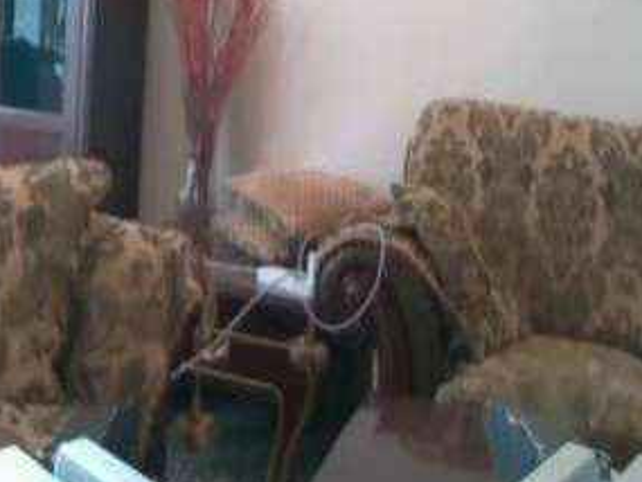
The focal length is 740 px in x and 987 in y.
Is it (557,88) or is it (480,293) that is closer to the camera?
(480,293)

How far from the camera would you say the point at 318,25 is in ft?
9.164

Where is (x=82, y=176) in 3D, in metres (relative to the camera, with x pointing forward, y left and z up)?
(1.443, 0.482, 0.098)

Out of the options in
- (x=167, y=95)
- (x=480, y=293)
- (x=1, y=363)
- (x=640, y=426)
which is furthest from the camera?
(x=167, y=95)

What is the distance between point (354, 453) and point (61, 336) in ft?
1.911

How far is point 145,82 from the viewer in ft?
9.800

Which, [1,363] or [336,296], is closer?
[1,363]

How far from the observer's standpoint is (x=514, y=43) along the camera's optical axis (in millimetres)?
2615

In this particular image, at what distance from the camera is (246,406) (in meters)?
2.134

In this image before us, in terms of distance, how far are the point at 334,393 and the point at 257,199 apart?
0.632 m

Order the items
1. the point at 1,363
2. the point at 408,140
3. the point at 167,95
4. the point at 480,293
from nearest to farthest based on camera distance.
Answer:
the point at 1,363
the point at 480,293
the point at 408,140
the point at 167,95

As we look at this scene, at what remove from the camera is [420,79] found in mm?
2706

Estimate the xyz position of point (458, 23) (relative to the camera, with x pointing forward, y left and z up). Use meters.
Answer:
(2.658, -0.491, 0.595)

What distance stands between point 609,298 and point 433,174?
590 millimetres

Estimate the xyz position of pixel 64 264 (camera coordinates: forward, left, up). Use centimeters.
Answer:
(137.2, 49.1, -3.2)

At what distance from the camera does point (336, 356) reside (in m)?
1.918

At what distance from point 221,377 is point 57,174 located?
816 mm

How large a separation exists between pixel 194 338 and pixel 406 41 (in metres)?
1.533

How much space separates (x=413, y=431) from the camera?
1275 millimetres

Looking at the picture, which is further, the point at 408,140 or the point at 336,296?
the point at 408,140

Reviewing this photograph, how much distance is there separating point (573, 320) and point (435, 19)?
3.125 ft

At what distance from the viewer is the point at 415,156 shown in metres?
2.440

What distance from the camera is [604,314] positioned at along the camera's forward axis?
224.2 centimetres
